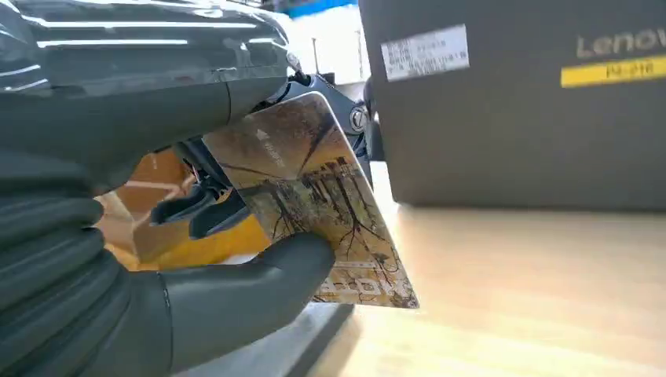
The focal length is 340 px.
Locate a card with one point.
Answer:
(314, 195)

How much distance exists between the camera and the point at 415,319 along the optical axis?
0.185 metres
